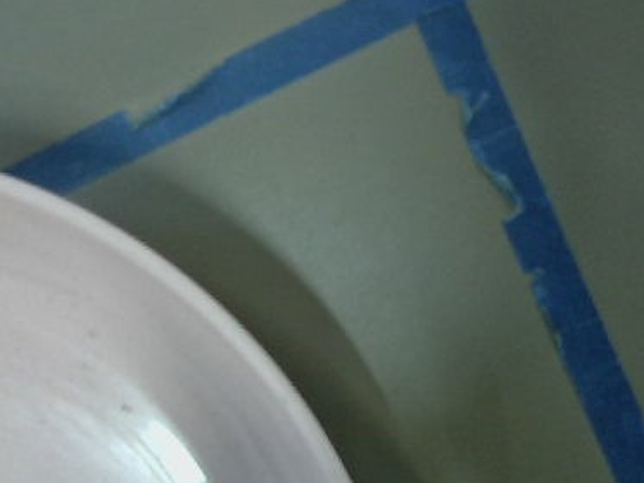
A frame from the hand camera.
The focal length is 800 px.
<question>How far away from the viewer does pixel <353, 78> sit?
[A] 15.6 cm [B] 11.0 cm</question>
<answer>[A]</answer>
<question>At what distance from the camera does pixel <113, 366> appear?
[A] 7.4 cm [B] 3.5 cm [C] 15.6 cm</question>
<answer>[C]</answer>
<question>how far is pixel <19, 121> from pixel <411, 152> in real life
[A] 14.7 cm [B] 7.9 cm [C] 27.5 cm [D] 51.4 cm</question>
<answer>[B]</answer>
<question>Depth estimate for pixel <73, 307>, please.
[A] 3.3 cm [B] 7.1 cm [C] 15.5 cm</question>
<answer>[C]</answer>
